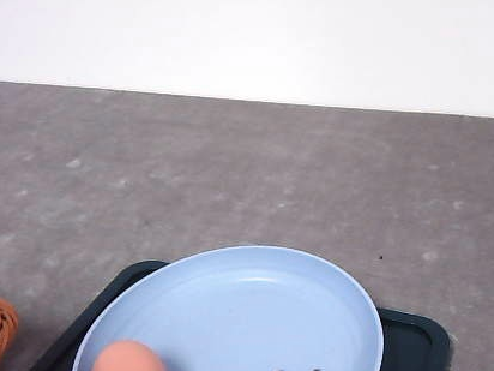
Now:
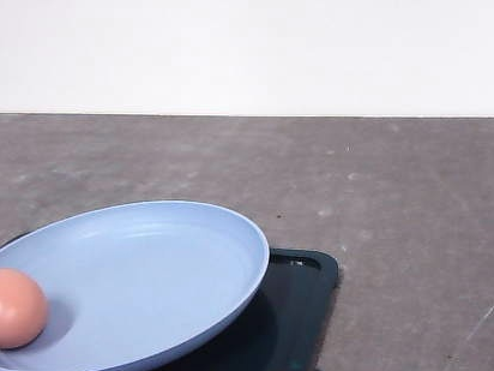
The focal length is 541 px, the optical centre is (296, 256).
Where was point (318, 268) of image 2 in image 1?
[428, 342]
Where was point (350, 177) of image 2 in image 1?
[456, 205]
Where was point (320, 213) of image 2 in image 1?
[425, 256]
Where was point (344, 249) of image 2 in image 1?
[453, 311]
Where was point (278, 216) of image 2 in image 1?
[381, 257]
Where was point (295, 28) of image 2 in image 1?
[403, 19]
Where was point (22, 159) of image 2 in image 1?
[119, 155]
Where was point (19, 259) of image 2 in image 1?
[133, 309]
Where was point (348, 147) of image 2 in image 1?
[452, 160]
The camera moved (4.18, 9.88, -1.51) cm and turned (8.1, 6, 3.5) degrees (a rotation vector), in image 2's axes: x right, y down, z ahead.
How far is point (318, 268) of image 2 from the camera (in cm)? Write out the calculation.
In image 1: (428, 342)
Lens distortion: small
Without the rotation = (428, 342) rotated by (-8.1, -6, -3.5) degrees = (380, 413)
Parallax in y = 413 − 268 = 145 px
Pixels from centre = 413 − 256 = 157 px
Depth = (focal length × move down − pixels from centre × move ahead) / parallax = (541 × 9.88 − 157 × (-1.51)) / 145 = (5345.08 − (-237.07)) / 145 = 5582.15 / 145 = 38.5 cm
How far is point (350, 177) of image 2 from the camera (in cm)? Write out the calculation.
In image 1: (456, 205)
Lens distortion: small
Without the rotation = (456, 205) rotated by (-8.1, -6, -3.5) degrees = (394, 274)
Parallax in y = 274 − 177 = 97 px
Pixels from centre = 274 − 256 = 18 px
Depth = (focal length × move down − pixels from centre × move ahead) / parallax = (541 × 9.88 − 18 × (-1.51)) / 97 = (5345.08 − (-27.18)) / 97 = 5372.26 / 97 = 55.4 cm
